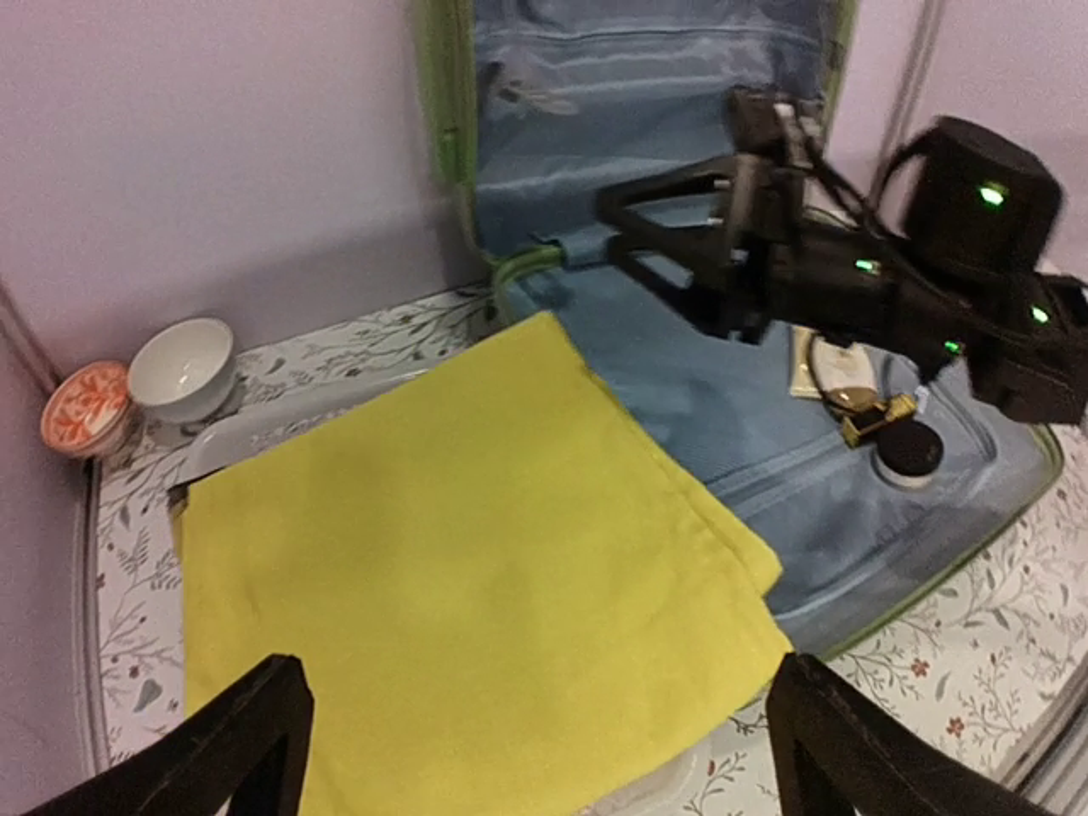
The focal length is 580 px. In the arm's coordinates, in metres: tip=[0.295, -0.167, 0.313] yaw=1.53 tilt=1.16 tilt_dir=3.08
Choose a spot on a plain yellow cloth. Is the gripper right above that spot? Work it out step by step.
Plain yellow cloth: at (515, 602)
Going straight down, the gripper lands at: (525, 770)
Offset right in the picture ~ -0.005 m
Offset up in the picture ~ 0.084 m
Picture right, in the arm's axes = (cos(yaw), sin(yaw)) = (cos(1.53), sin(1.53)) = (0.041, 0.999)
Picture up, in the arm's axes = (-sin(yaw), cos(yaw)) = (-0.999, 0.041)
Move = offset right * picture right + offset up * picture up = -0.005 * (0.041, 0.999) + 0.084 * (-0.999, 0.041) = (-0.084, -0.002) m
New position = tip + move = (0.295, -0.167) + (-0.084, -0.002) = (0.211, -0.169) m
Length of the move = sqrt((-0.084)**2 + (-0.002)**2) = 0.084 m
Lined up (within 0.02 m)? 0.084 >= 0.02, so no
